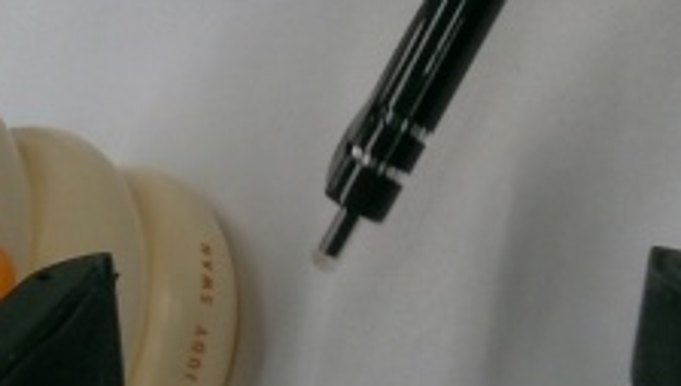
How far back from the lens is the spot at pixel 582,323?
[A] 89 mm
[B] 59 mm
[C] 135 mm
[C] 135 mm
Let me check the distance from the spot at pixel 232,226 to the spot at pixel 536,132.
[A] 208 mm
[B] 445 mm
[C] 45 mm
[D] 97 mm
[D] 97 mm
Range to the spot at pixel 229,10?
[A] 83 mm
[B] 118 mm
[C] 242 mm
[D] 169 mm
[C] 242 mm
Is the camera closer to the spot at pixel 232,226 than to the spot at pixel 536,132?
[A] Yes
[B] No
[B] No
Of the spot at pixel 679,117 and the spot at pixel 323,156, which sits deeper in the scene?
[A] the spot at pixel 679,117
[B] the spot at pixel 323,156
[B] the spot at pixel 323,156
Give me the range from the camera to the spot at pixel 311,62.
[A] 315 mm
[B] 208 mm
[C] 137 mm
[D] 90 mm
[B] 208 mm
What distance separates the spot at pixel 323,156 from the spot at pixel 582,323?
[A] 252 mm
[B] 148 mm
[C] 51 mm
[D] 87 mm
[D] 87 mm
